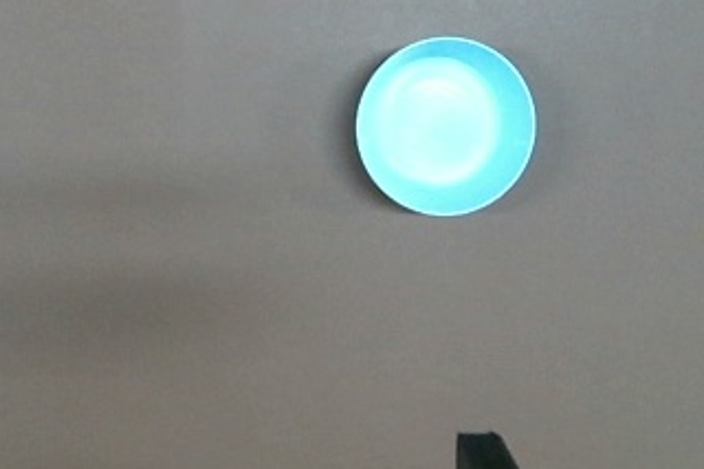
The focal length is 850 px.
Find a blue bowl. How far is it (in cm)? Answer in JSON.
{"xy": [445, 120], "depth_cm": 61.1}
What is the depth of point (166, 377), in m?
0.64
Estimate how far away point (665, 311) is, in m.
0.62
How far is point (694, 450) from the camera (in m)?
0.63
